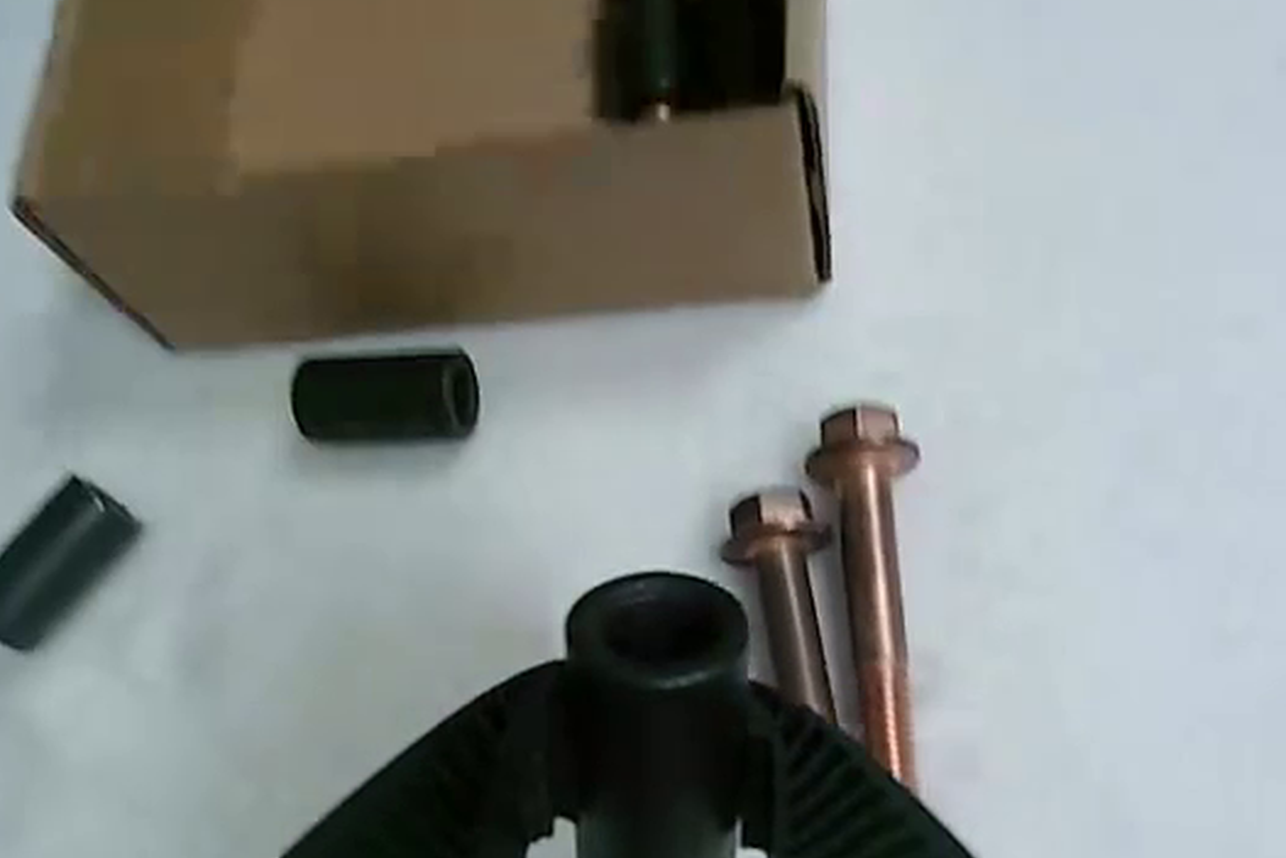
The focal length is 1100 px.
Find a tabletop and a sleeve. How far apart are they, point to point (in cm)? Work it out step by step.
Tabletop: pixel (1157, 328), depth ≈ 21.2 cm
Sleeve: pixel (656, 793), depth ≈ 12.2 cm
Gap in the image plane ≈ 11.6 cm
Depth gap = 21.2 - 12.2 = 9.0 cm
Distance = √(gap in the image plane² + depth gap²) = √(11.6² + 9.0²) = 14.7 cm
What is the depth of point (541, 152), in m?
0.196
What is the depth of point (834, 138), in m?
0.245
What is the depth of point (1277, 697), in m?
0.182
